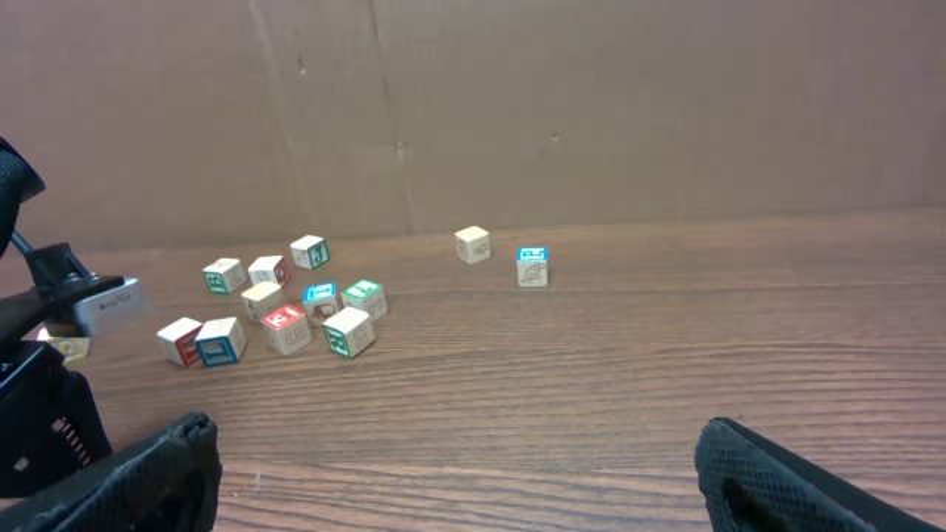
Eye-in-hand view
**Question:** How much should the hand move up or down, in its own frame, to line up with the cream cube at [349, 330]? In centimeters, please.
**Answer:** 14.9 cm down

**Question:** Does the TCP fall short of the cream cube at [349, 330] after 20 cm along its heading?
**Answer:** yep

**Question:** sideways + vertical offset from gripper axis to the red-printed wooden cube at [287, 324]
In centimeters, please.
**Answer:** 16.3 cm to the left, then 15.5 cm down

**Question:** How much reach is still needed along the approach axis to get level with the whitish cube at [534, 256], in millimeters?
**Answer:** 366 mm

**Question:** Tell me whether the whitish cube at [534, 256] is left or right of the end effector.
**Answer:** right

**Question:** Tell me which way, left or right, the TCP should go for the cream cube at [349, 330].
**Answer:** left

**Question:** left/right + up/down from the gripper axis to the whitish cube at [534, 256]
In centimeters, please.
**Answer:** 6.2 cm to the right, then 12.0 cm down

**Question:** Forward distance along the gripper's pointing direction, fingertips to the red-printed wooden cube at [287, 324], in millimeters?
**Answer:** 292 mm

